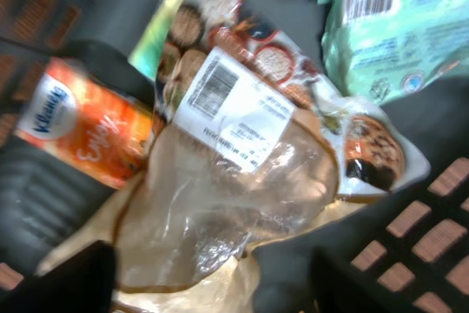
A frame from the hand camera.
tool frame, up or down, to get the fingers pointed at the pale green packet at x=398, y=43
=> up
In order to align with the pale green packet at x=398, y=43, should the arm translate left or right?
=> right
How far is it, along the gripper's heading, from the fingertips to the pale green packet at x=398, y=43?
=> about 96 millimeters
